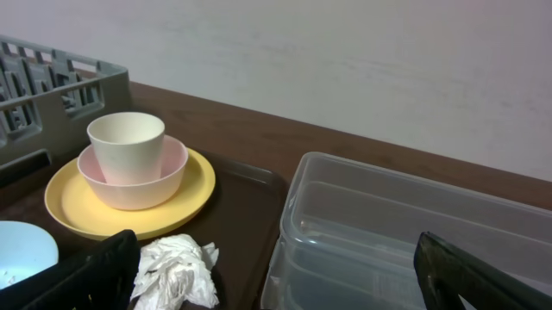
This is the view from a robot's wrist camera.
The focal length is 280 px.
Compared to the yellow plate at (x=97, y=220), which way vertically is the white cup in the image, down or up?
up

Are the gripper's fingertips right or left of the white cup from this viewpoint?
right

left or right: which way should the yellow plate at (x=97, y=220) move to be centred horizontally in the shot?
right

